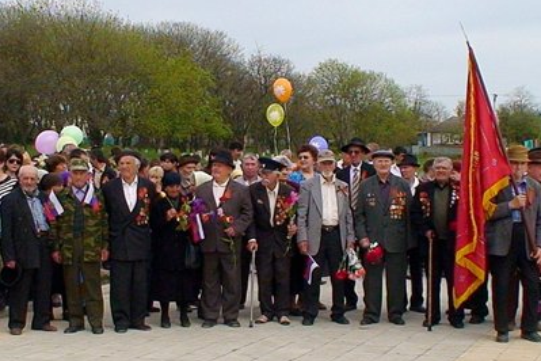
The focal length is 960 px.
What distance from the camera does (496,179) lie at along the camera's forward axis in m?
9.96

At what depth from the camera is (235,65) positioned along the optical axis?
65724 mm

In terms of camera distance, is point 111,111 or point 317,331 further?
point 111,111

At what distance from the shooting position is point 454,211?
1082 centimetres

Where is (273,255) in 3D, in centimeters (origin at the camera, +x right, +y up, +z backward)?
(3, -87, -1100)

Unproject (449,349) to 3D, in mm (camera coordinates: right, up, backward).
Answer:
(1770, -1670, -9450)

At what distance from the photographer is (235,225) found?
10.7 metres

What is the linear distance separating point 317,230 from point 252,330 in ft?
4.51

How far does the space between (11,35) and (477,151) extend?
4447cm

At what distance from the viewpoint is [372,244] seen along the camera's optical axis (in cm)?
1083

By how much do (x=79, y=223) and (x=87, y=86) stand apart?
134ft

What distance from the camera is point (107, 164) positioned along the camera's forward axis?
1366 centimetres

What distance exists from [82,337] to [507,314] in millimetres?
4463

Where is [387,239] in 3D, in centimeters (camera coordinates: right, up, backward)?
(132, -67, -1084)

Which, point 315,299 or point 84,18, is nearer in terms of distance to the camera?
point 315,299

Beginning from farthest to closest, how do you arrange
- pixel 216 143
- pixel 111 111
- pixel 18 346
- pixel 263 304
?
pixel 216 143 > pixel 111 111 > pixel 263 304 > pixel 18 346

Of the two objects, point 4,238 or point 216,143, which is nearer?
point 4,238

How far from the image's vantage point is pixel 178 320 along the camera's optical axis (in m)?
11.2

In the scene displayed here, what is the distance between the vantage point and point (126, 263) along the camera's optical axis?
10.4 metres

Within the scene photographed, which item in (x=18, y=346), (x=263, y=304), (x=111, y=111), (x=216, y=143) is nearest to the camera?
(x=18, y=346)

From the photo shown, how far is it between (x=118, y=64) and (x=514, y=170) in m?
42.9

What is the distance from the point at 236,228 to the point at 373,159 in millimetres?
1822

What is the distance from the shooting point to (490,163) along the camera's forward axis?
10.1 meters
